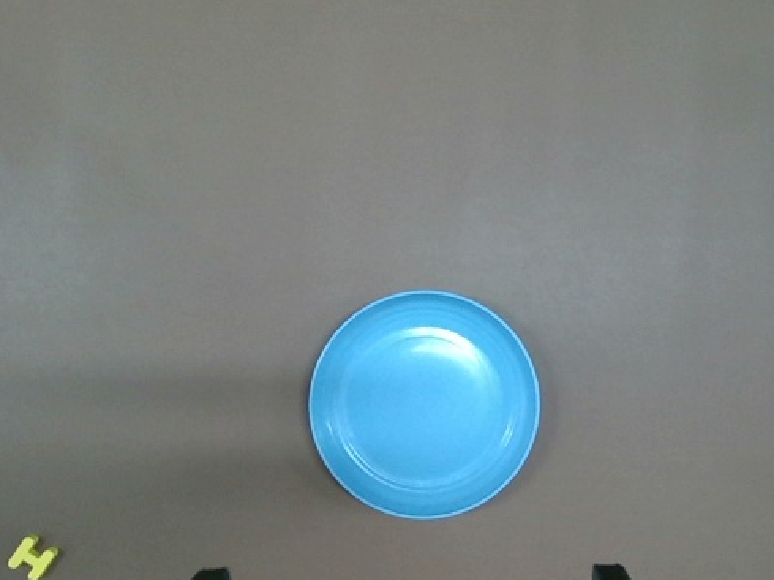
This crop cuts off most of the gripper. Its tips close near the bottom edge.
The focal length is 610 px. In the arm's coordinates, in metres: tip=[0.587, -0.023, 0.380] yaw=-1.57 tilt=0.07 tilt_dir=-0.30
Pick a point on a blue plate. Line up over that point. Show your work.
Blue plate: at (427, 405)
Spot straight below the gripper: (428, 399)
Error right in the picture ≈ -0.002 m
Error up in the picture ≈ -0.006 m
Picture right, in the arm's axes = (cos(yaw), sin(yaw)) = (cos(-1.57), sin(-1.57)) = (0.001, -1.000)
Picture up, in the arm's axes = (-sin(yaw), cos(yaw)) = (1.000, 0.001)
Move = error right × picture right + error up × picture up = -0.002 × (0.001, -1.000) + (-0.006) × (1.000, 0.001) = (-0.006, 0.002) m
Target = tip + move = (0.587, -0.023) + (-0.006, 0.002) = (0.581, -0.021) m
Distance to move = √((-0.006)² + 0.002²) = 0.006 m
Lined up already (within 0.02 m)? 0.006 < 0.02, so yes
